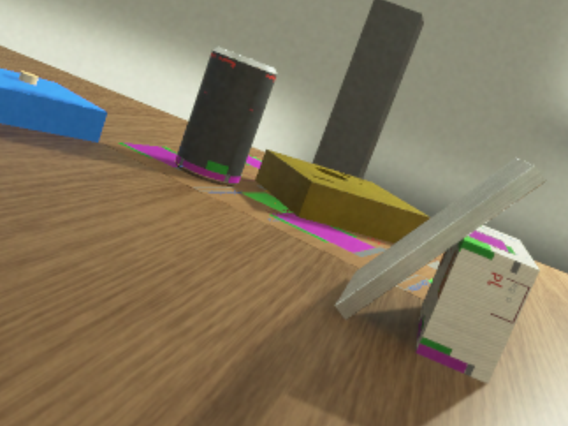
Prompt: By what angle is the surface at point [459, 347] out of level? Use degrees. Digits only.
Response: 90

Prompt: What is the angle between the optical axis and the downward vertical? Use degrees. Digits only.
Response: 79

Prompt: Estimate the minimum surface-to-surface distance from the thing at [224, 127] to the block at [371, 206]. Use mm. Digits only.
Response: 40

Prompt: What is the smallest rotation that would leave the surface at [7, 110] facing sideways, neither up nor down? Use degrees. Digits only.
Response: 0

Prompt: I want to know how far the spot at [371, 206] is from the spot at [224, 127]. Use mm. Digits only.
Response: 165

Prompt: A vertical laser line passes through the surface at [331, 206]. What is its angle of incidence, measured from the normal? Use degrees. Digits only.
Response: 90

